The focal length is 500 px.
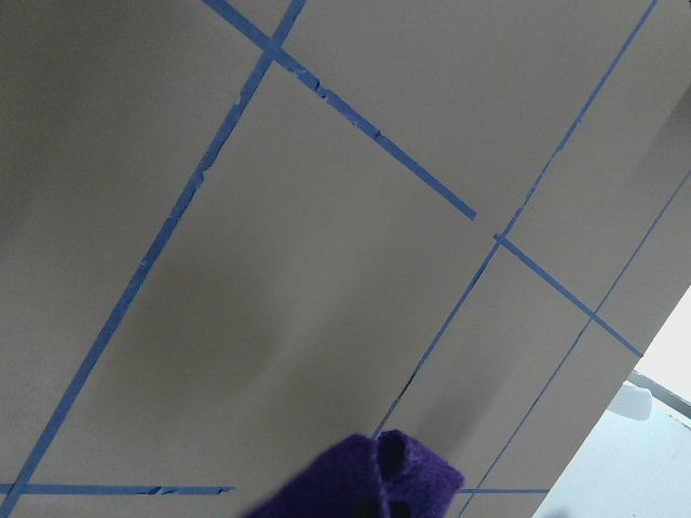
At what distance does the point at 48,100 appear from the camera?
0.987 ft

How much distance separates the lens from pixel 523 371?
0.860 m

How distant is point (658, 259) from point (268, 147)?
921 millimetres

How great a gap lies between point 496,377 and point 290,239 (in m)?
0.509

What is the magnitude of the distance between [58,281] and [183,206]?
9.9 cm

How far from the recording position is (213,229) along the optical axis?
40.1 centimetres

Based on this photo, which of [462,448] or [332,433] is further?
[462,448]

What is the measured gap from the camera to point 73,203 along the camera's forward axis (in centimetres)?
33.4

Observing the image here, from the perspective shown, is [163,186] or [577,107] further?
[577,107]

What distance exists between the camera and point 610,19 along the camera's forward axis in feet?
1.911

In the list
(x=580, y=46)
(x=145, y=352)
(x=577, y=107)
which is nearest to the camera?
(x=145, y=352)

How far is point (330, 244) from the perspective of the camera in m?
0.481

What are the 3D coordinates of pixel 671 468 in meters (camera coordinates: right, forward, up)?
(1.332, 2.045, -0.849)

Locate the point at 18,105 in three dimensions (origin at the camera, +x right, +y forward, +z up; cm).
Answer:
(-19.2, 29.3, 9.2)

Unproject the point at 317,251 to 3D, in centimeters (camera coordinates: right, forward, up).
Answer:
(-2.7, 47.6, 0.9)

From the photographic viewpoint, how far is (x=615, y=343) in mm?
1076

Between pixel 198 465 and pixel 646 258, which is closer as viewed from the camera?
pixel 198 465

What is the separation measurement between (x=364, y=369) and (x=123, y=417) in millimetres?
270

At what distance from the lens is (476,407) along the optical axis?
0.818 m

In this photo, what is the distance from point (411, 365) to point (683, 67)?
1.942 feet

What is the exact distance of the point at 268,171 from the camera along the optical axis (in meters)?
0.408

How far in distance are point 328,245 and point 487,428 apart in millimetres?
568

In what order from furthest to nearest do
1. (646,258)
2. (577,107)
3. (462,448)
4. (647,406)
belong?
(647,406)
(646,258)
(462,448)
(577,107)
